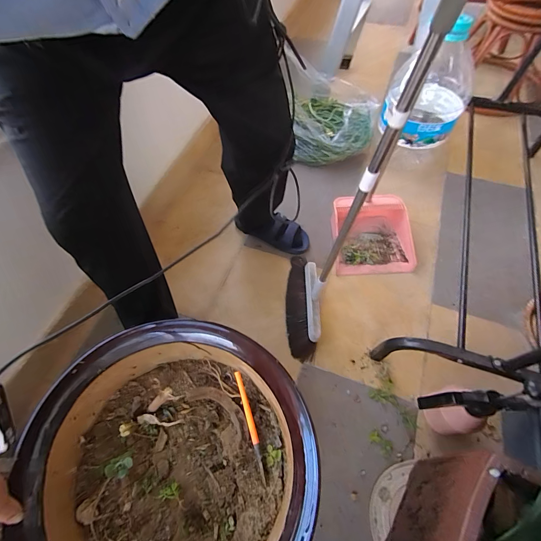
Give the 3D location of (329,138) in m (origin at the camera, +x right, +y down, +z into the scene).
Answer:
(0.205, -0.472, 1.129)

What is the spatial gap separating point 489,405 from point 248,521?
0.470 meters

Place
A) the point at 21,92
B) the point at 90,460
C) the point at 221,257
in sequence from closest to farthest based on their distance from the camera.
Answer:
the point at 21,92 → the point at 90,460 → the point at 221,257

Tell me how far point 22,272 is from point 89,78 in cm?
58.1

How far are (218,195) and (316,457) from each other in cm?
97.8

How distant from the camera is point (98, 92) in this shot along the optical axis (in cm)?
41.5

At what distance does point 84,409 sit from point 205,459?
0.234 metres

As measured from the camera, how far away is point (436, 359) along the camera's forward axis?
2.694 feet

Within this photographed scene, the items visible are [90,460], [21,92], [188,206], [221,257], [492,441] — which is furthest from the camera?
[188,206]

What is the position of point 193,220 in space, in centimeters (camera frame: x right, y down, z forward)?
(-27.9, -17.7, 107.8)

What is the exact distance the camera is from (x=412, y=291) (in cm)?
92.6

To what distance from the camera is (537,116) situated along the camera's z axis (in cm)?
117.7

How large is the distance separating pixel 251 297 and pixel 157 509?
1.812 feet

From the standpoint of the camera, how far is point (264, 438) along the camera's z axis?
1.759 ft

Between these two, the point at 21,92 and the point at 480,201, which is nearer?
the point at 21,92

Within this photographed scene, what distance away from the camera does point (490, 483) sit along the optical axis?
0.461 meters

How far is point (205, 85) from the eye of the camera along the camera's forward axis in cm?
50.2

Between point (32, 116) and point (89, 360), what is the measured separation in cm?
37.3

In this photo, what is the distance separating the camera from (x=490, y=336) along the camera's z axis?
2.925 feet

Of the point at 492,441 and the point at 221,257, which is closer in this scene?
the point at 492,441

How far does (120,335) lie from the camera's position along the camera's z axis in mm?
516

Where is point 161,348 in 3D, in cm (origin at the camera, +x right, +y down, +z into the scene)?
(-20.6, 14.6, 54.9)

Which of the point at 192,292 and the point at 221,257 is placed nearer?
the point at 192,292
